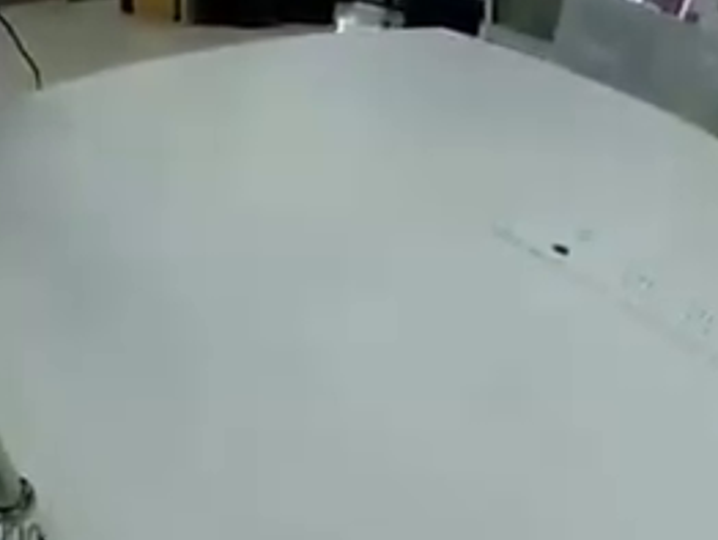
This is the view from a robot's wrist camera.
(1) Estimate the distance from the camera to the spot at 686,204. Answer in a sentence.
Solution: From where the picture was taken, the spot at 686,204 is about 0.451 metres away.
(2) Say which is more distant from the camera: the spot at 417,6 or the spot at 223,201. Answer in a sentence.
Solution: Between the spot at 417,6 and the spot at 223,201, the greater distance from the camera belongs to the spot at 417,6.
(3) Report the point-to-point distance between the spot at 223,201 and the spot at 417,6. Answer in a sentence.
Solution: The distance from the spot at 223,201 to the spot at 417,6 is 4.527 metres.
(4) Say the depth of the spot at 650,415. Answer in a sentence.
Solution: The camera sees the spot at 650,415 at a depth of 0.222 metres.
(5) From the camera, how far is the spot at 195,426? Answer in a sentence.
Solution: The camera's distance to the spot at 195,426 comes out to 0.187 metres.
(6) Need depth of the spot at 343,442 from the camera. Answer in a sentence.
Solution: The estimated depth of the spot at 343,442 from the camera is 0.190 metres.
